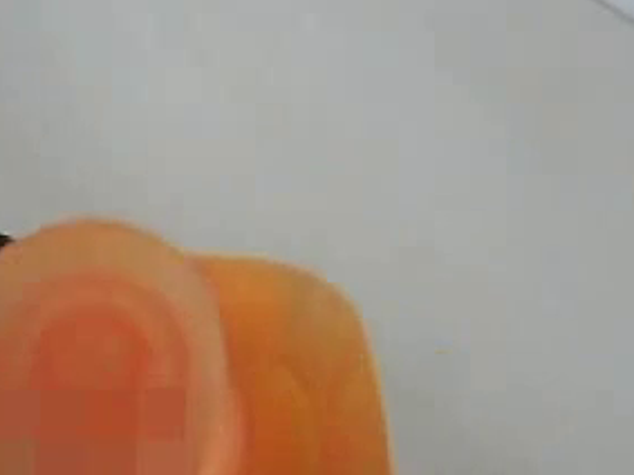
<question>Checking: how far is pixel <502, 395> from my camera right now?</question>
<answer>Roughly 0.431 m.</answer>
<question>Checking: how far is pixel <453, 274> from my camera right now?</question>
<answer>Roughly 0.481 m.</answer>
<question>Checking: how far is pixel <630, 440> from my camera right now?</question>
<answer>Roughly 0.412 m.</answer>
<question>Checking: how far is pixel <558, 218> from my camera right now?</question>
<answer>Roughly 0.498 m.</answer>
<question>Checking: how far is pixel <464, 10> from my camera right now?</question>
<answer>Roughly 0.628 m.</answer>
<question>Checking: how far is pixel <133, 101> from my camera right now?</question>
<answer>Roughly 0.608 m.</answer>
